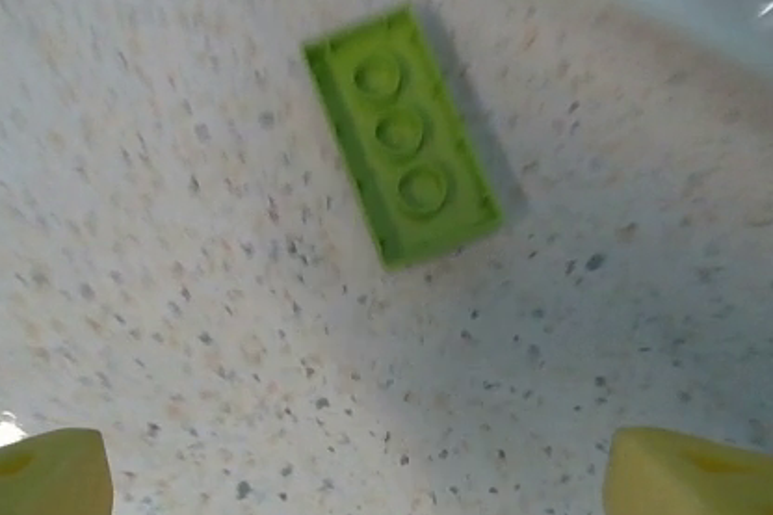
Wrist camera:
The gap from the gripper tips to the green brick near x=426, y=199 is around 10 centimetres.
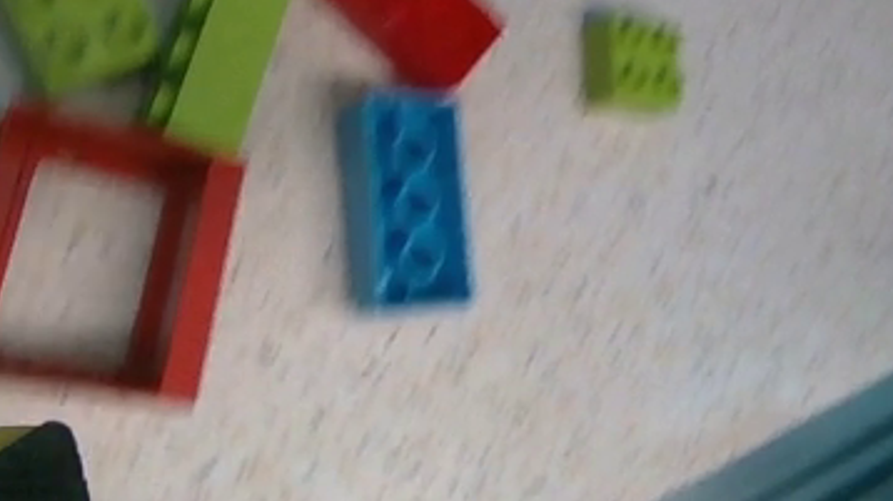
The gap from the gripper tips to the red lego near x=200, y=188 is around 18 centimetres.
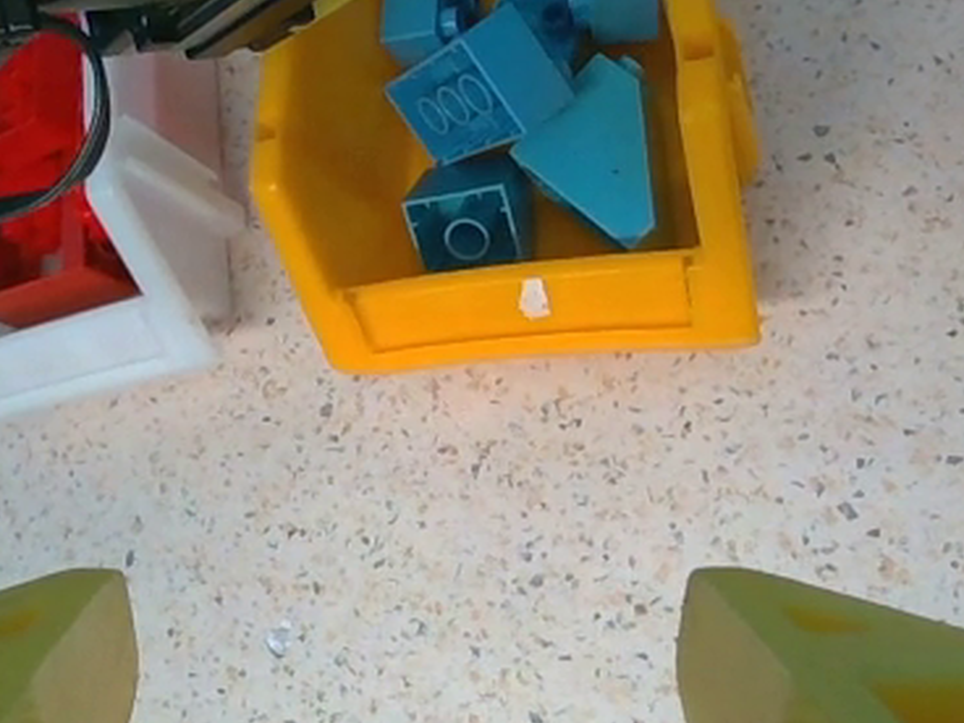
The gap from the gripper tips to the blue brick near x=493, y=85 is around 20 centimetres.
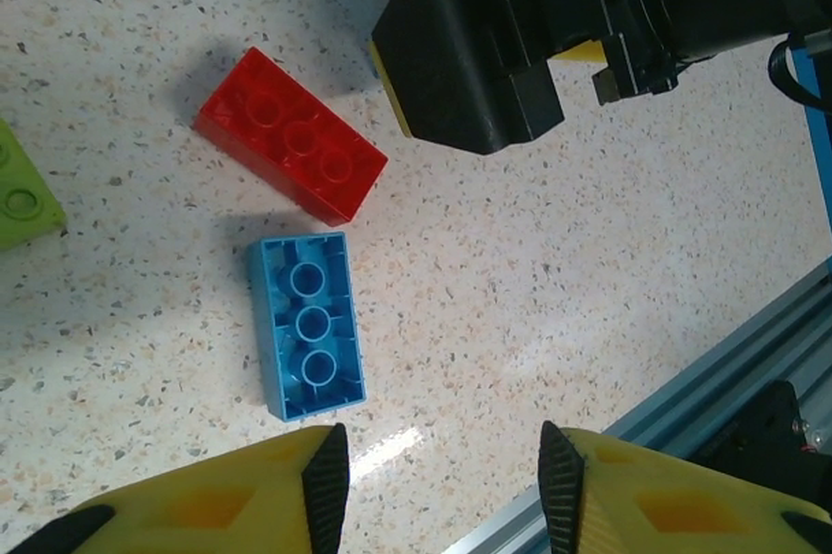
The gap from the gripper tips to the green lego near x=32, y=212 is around 14 centimetres.
